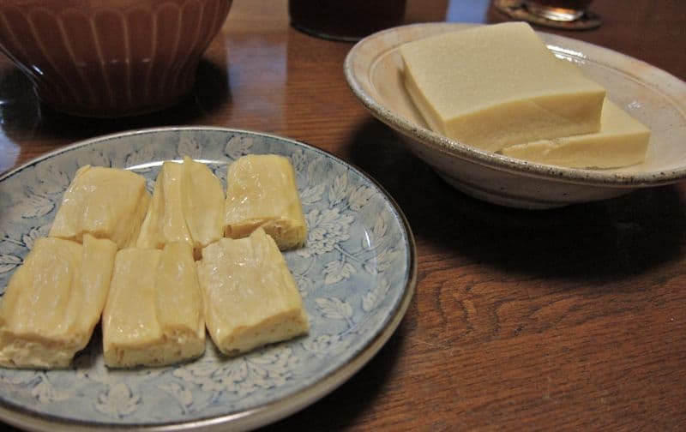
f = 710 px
- The length of the cut tofu block at (499, 87) is what?
- 3.3 inches.
- i need the depth for the cut tofu block at (499, 87)
- 11.6 inches.
